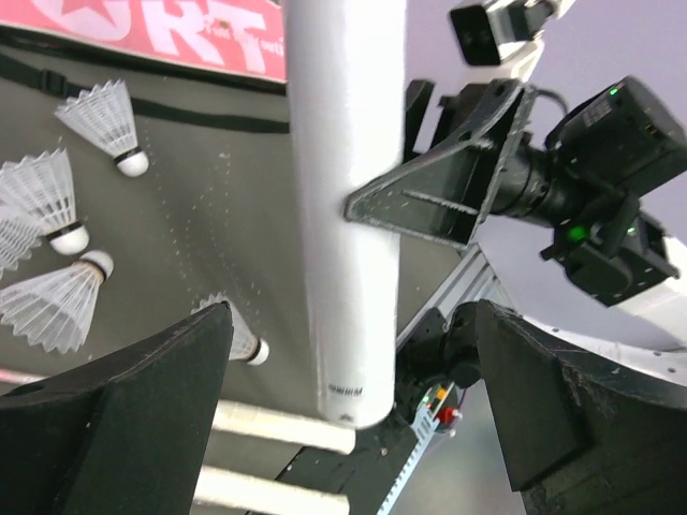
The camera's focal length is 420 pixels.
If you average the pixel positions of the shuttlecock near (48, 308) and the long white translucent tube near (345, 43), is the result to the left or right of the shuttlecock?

right

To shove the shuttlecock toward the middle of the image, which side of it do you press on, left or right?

left

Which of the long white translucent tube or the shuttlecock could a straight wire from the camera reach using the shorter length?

the long white translucent tube

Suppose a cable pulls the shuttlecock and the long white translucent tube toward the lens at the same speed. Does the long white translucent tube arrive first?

yes

